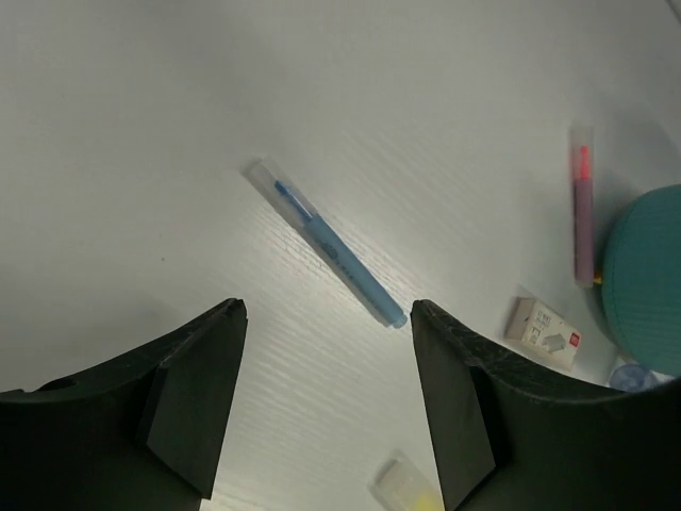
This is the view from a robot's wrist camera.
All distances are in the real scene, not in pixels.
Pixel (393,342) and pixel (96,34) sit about 212 millimeters from each other.
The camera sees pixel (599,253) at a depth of 328 millimeters.
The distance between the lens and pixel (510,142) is 291 millimeters.
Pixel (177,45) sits 197 millimeters from the camera.
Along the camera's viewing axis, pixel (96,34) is 183 millimeters out.
